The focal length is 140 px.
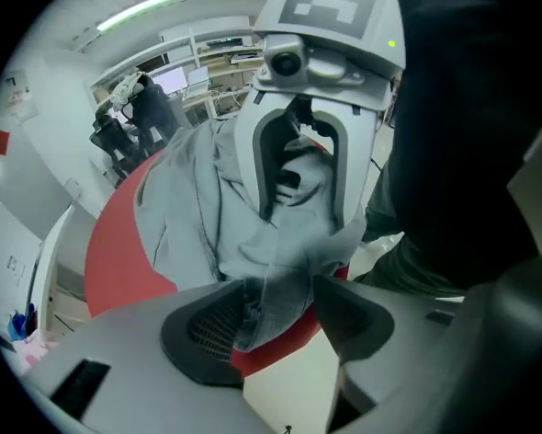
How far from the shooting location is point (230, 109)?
7.798 ft

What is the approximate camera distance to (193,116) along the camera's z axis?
6.076ft

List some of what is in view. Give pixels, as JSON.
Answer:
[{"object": "grey cloth", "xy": [282, 293]}]

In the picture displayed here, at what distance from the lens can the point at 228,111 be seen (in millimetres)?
2373

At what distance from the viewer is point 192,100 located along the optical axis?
1269 mm

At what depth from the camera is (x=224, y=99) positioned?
2209mm
